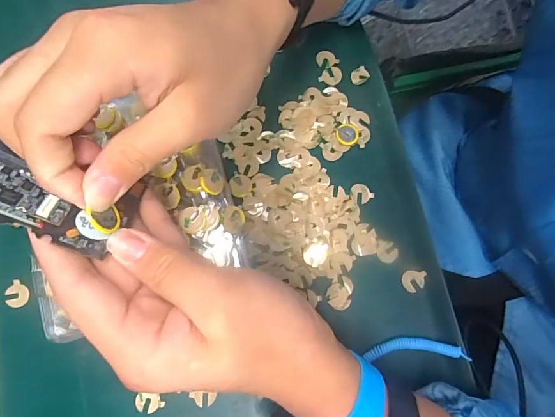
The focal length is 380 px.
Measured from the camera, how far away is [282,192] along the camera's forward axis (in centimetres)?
32.2

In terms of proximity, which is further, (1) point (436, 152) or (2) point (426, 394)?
(1) point (436, 152)

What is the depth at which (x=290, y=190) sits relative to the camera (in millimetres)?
322

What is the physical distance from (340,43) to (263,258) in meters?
0.208

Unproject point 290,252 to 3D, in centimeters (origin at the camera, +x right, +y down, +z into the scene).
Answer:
(1.1, 3.6, 31.2)

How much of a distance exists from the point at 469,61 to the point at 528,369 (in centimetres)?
39.8

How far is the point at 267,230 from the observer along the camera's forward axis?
0.315 metres

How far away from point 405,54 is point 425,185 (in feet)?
0.786

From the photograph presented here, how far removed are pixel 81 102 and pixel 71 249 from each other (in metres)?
0.068

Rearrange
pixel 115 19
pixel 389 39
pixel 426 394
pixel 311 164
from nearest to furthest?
1. pixel 115 19
2. pixel 426 394
3. pixel 311 164
4. pixel 389 39

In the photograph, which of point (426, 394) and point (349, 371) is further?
point (426, 394)

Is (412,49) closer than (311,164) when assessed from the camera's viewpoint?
No

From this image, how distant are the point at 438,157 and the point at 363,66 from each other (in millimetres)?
167

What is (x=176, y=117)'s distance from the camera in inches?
7.03

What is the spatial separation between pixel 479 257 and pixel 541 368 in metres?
0.152

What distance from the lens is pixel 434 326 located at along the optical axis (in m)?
0.308

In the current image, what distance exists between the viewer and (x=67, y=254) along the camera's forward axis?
175 mm

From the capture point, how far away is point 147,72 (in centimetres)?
16.2

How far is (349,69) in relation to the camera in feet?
1.148

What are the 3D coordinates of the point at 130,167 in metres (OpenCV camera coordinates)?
(-0.072, -0.020, 0.185)

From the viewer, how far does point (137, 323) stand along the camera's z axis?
0.541 ft

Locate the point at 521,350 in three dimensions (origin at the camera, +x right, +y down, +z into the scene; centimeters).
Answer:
(28.0, 16.2, 43.3)

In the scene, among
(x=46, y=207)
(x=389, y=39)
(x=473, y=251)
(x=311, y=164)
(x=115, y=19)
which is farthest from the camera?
(x=389, y=39)
